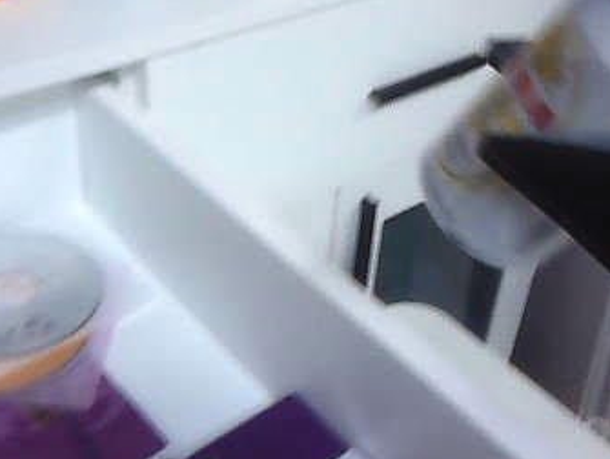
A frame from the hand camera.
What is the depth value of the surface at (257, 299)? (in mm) 481
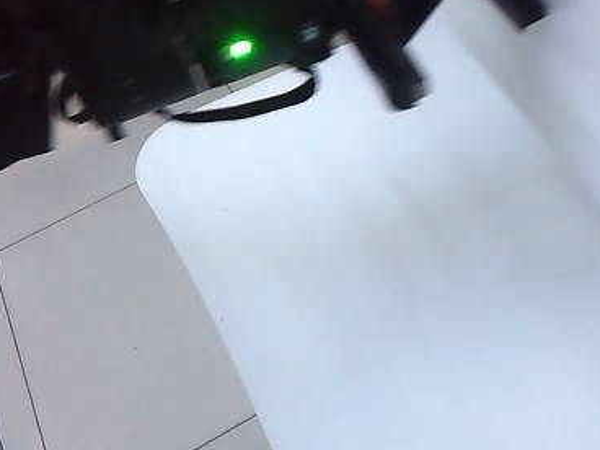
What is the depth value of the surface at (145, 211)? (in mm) 1589
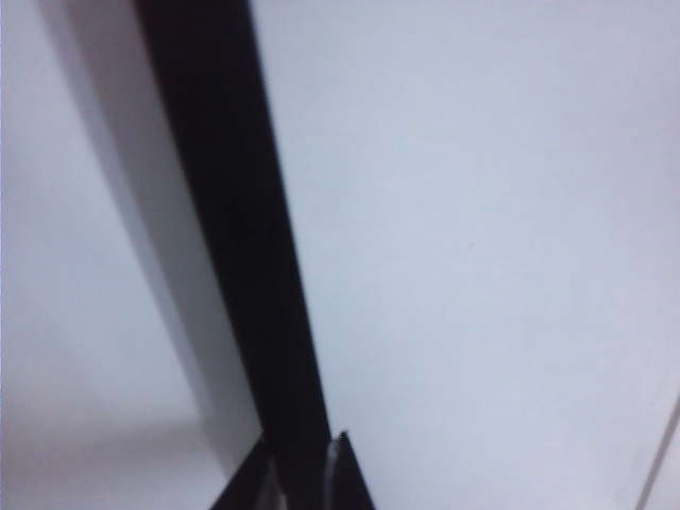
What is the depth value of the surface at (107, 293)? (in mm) 98
